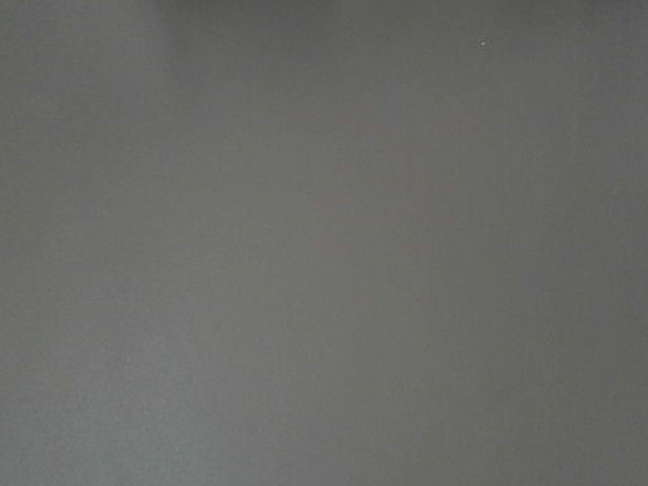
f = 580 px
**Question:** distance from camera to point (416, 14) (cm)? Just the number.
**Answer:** 34

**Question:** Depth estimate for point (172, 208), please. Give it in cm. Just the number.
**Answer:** 37

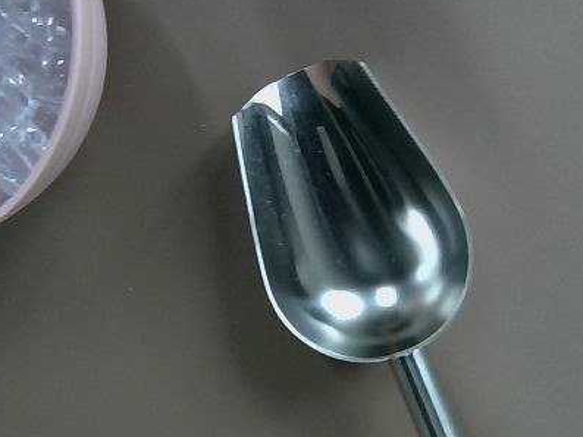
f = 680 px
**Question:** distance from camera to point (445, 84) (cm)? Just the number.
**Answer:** 33

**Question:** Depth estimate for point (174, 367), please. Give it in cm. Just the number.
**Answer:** 37

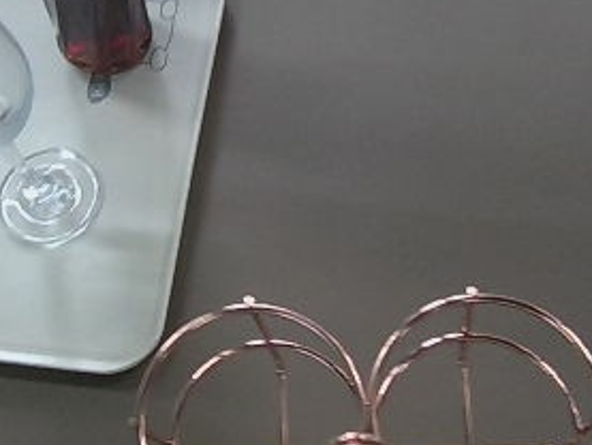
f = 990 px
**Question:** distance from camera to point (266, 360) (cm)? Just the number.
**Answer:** 59

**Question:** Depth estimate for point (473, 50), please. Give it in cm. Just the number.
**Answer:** 65

